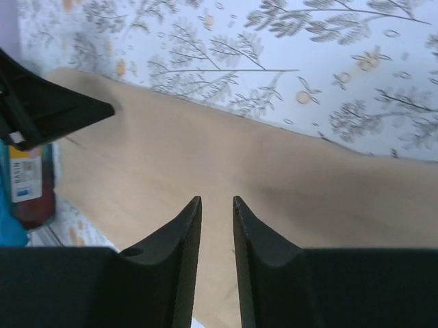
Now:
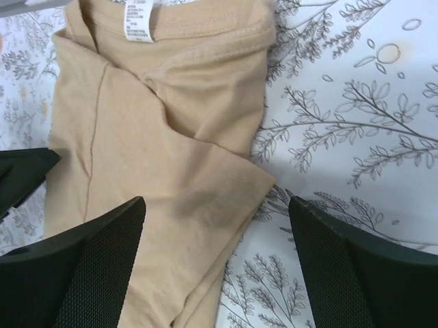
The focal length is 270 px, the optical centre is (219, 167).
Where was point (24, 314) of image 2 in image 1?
on the gripper
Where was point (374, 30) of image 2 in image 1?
out of view
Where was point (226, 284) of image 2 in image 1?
out of view
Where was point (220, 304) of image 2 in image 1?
out of view
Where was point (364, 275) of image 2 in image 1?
on the gripper
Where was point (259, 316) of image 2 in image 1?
out of view
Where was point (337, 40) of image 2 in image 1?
out of view
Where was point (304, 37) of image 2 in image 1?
out of view
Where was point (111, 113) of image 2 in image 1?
out of view
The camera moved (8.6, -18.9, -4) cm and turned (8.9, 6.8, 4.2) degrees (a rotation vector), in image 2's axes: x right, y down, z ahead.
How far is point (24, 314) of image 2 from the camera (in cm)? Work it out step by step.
Same point in image 1: it moves with the camera, so can't triangulate
Depth by eye ≈ 6.2 cm
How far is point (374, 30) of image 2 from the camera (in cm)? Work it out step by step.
Same point in image 1: out of view, so can't triangulate
Depth by eye ≈ 12.5 cm
